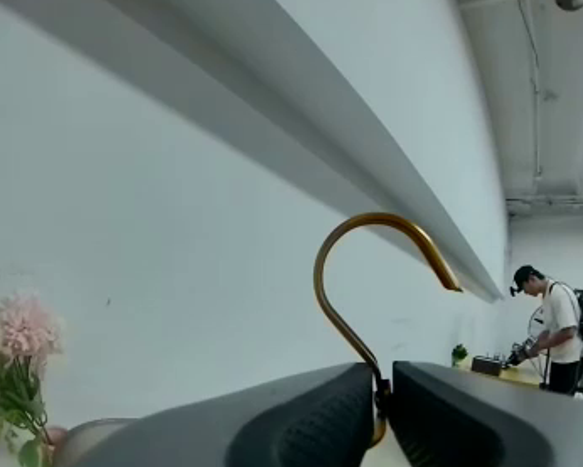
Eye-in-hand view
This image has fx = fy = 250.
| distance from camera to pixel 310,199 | 581 mm |
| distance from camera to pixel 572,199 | 2311 mm |
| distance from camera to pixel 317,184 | 596 mm |
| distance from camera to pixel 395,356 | 860 mm |
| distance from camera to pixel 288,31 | 343 mm |
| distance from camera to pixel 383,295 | 795 mm |
